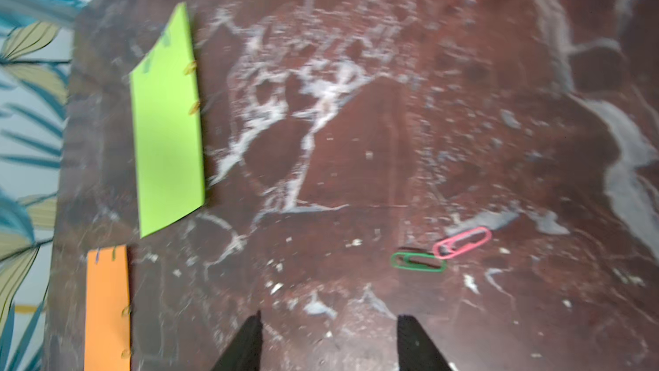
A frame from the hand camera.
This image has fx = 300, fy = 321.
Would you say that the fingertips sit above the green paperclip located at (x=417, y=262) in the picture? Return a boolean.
False
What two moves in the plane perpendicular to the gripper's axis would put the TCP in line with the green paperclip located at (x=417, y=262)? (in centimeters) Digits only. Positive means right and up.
4.8, -3.0
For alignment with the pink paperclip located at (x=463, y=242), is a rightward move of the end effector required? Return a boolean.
True
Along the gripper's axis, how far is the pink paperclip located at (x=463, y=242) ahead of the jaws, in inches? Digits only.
2.2
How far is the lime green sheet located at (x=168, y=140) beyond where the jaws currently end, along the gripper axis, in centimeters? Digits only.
24.3
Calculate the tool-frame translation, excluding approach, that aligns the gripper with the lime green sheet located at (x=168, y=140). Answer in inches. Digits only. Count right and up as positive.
-7.1, -1.6
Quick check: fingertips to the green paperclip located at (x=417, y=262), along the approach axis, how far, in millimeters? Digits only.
60
